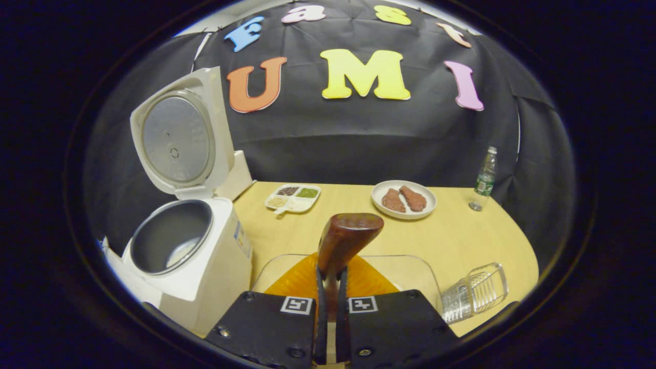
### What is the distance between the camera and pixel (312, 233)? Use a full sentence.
The depth of pixel (312, 233) is 384 mm.

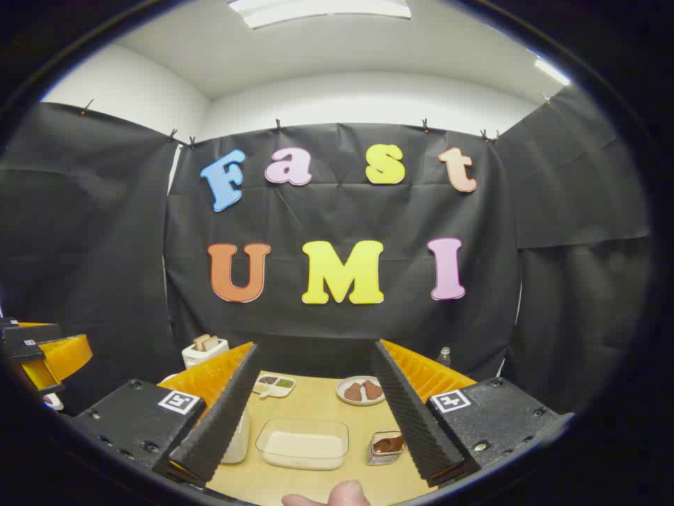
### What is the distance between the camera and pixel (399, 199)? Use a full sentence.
The depth of pixel (399, 199) is 1052 mm.

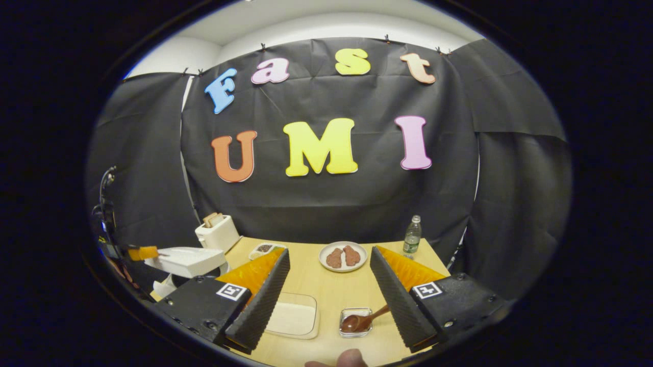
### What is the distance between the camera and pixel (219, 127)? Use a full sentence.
The depth of pixel (219, 127) is 770 mm.

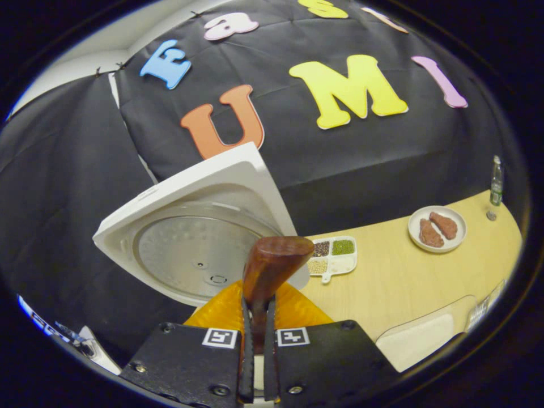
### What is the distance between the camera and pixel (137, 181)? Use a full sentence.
The depth of pixel (137, 181) is 551 mm.

